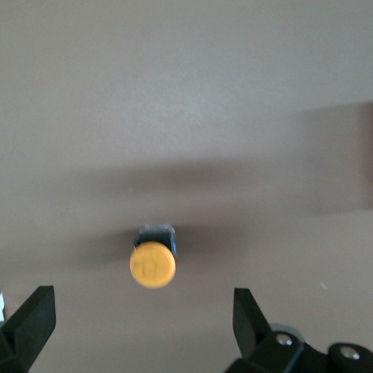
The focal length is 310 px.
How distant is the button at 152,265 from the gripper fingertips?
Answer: 0.097 m
